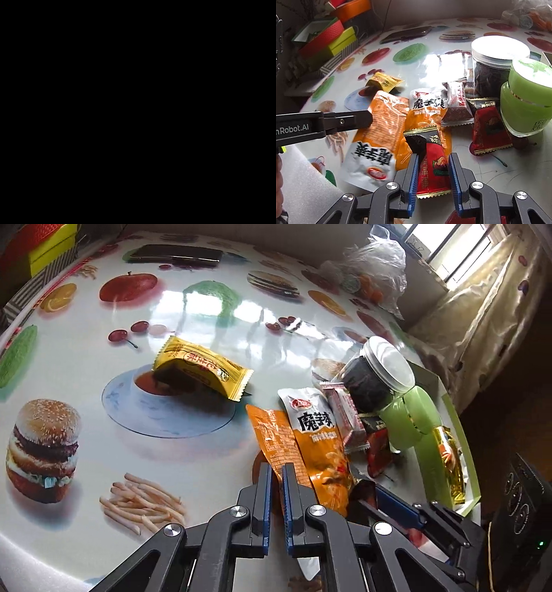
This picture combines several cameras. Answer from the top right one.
how far the green jar at pixel (528, 98) from the white lid at pixel (499, 53)
Answer in a sentence.

The vector from the green jar at pixel (528, 98) to the white lid at pixel (499, 53) has a length of 6.1 centimeters.

is the green jar at pixel (528, 98) more distant from the lens than the orange pouch at pixel (383, 122)
Yes or no?

No.

Guess how far the small red packet at pixel (433, 162) is from the lens. Answer in a sentence.

From where the picture was taken, the small red packet at pixel (433, 162) is about 10.7 centimeters away.

